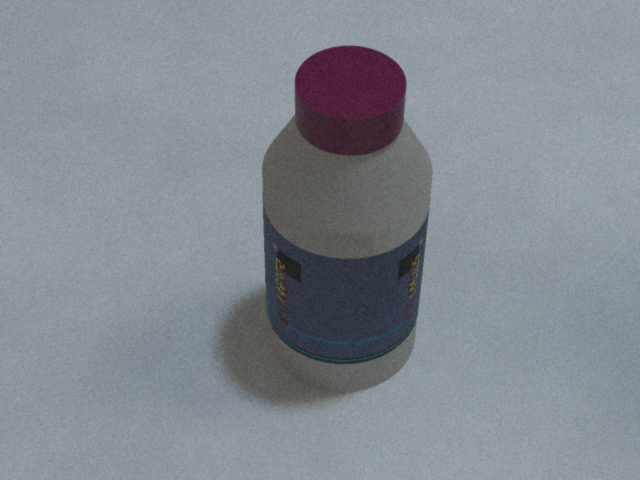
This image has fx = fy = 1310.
Now determine: the bottle at pixel 345,223 or the point at 480,187, which is farther from the camera? the point at 480,187
Now determine: the point at 238,355 or the point at 389,206, which is farther from the camera? the point at 238,355
Now determine: the point at 2,434 or the point at 305,86, which is farther from the camera? the point at 2,434
Now determine: the point at 416,308 or the point at 435,193, which is farther from the camera? the point at 435,193
Estimate the real-world distance between the point at 389,206 and the bottle at pixel 345,223. around 13 millimetres
